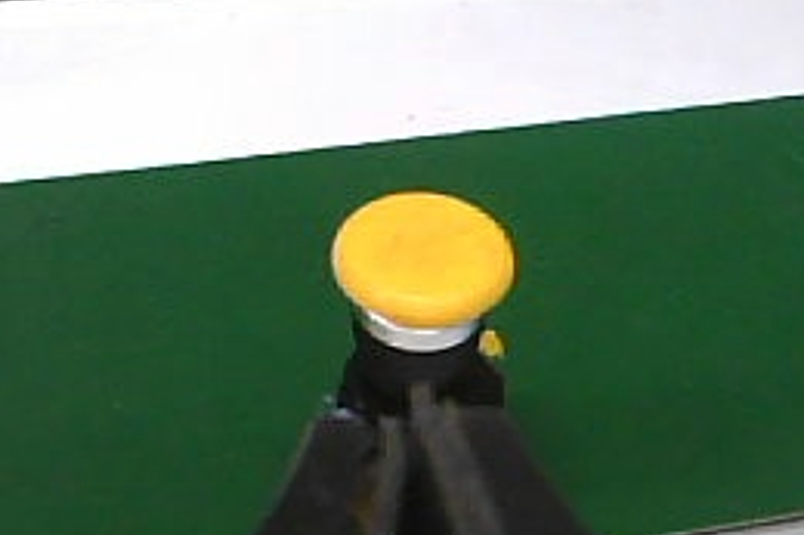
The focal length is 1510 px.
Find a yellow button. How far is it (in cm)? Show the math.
Location: (419, 258)
Endpoints: (332, 259), (511, 259)
Size in the image = 511 - 332 = 179 px
True size ≈ 3.5 cm
Distance = focal length * true size / size in the image = 1510 * 3.5 / 179 = 29.5 cm
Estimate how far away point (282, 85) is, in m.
0.576
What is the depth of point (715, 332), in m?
0.403
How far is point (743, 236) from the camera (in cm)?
43.1
